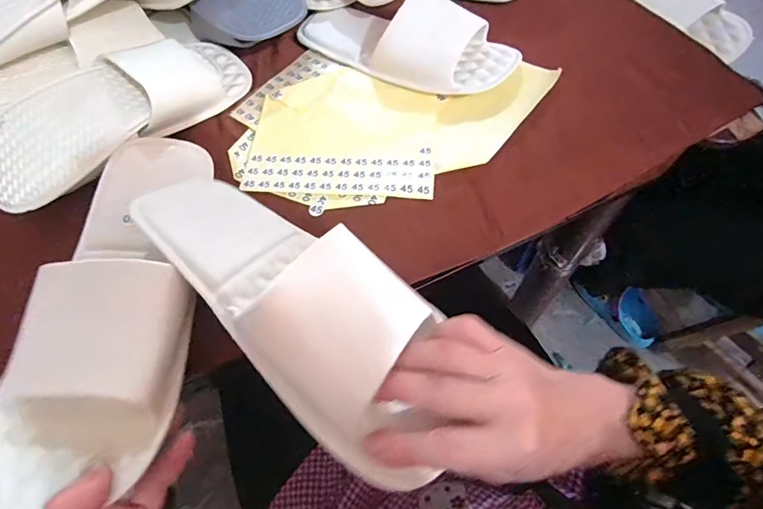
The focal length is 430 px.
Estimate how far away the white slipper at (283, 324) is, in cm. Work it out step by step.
Edges: (193, 178), (439, 476)
True size across the view: about 25.8 cm
Size in the image = sqrt((439 - 193)^2 + (476 - 178)^2) = 386 px
Distance from the camera = focal length * true size / size in the image = 430 * 25.8 / 386 = 28.7 cm
